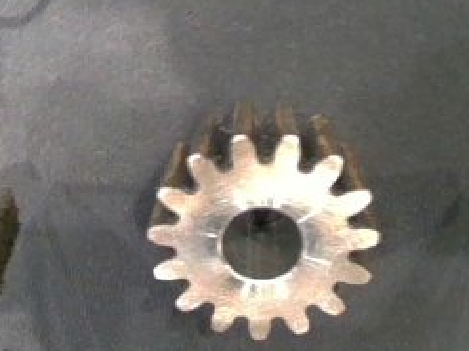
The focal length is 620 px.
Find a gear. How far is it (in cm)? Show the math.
Pixel: (264, 233)
Opposite edges: (156, 195), (367, 248)
Apparent size = √((367 − 156)² + (248 − 195)²) = 218 px
Real size ≈ 3.9 cm
Depth = focal length × real size ÷ apparent size = 620 × 3.9 ÷ 218 = 11.1 cm
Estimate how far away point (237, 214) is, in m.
0.119
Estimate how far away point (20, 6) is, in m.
0.121
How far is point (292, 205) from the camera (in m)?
0.108
